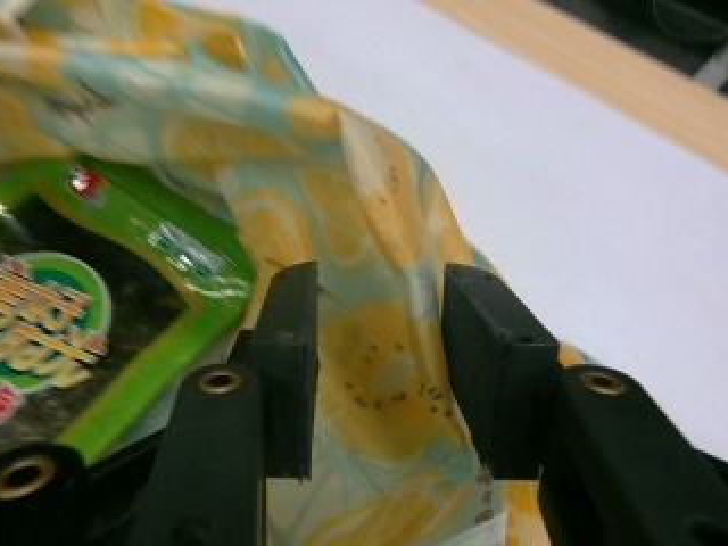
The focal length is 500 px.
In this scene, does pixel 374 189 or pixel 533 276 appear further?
pixel 533 276

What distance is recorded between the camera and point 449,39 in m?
0.287

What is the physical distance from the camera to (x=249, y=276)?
0.563 ft

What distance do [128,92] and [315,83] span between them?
14.4cm

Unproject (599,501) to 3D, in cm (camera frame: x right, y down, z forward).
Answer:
(2.6, 2.5, 5.5)

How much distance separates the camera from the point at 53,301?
162 mm

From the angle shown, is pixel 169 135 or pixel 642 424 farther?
pixel 169 135

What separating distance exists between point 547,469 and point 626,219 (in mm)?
195

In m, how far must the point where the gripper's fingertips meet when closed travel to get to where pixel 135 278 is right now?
0.101

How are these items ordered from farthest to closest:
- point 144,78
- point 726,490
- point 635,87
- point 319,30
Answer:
point 635,87, point 319,30, point 144,78, point 726,490

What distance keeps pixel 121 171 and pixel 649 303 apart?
0.722 feet

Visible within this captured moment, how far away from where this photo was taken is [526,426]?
0.075m

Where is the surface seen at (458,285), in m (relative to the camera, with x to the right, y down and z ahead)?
(0.017, 0.002, 0.091)

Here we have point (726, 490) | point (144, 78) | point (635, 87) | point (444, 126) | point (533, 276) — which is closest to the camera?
point (726, 490)

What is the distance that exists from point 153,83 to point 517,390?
10.8 cm

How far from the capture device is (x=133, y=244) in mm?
174

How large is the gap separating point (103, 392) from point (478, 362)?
0.403 ft

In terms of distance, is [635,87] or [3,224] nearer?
[3,224]

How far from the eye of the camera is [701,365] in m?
0.202

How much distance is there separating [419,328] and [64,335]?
0.125 meters

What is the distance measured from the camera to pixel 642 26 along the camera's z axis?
1.487 meters

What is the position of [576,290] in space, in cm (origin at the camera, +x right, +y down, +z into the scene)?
(8.9, 0.7, 21.2)

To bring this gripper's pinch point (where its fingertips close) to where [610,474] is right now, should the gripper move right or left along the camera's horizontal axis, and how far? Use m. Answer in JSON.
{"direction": "right", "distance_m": 0.024}

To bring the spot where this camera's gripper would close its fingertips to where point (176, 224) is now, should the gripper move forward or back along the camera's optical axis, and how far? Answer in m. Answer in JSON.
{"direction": "forward", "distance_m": 0.066}

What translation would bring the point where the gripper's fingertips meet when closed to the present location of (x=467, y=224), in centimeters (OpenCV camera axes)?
(4.3, -3.0, 10.9)

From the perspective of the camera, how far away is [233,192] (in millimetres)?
150

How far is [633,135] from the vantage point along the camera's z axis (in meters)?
0.264
